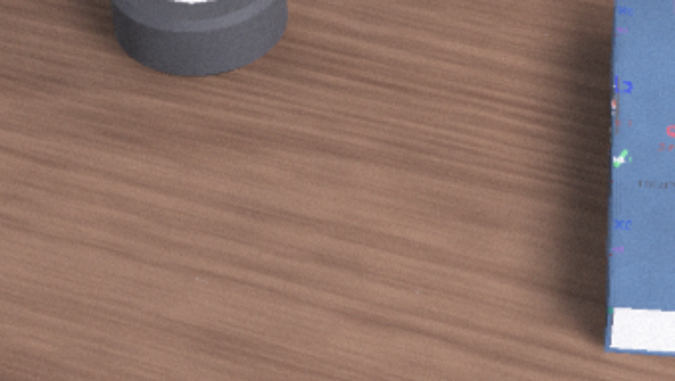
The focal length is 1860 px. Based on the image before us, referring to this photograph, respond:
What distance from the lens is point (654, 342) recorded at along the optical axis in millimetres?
774

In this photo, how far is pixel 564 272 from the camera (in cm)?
81.3

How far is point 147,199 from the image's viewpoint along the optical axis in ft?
2.809

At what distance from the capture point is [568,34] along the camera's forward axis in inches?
36.81
